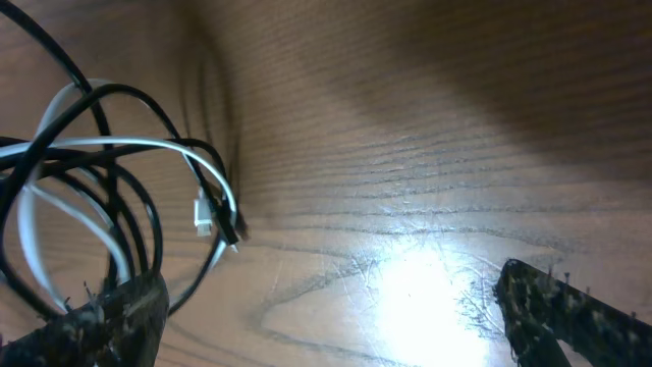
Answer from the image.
The distance from the camera to the point at <197, 145> exceeds that to the point at <578, 194> by 2.9 in.
The point at <33, 283> is at a depth of 14.0 in.
The distance between the lens and the point at <23, 132> is 11.9 in.
